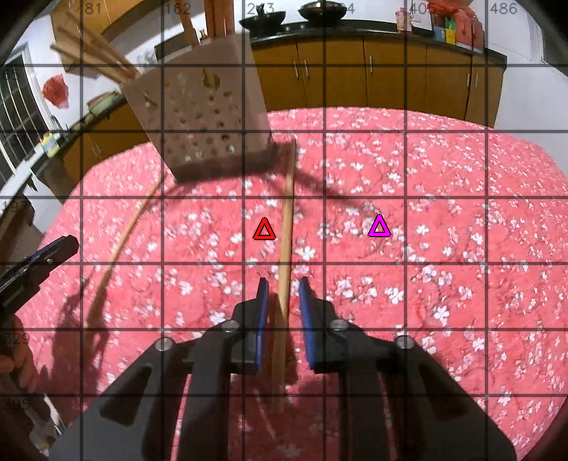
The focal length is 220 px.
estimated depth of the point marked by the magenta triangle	155 mm
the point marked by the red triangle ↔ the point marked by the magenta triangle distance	90 mm
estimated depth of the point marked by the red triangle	173 mm
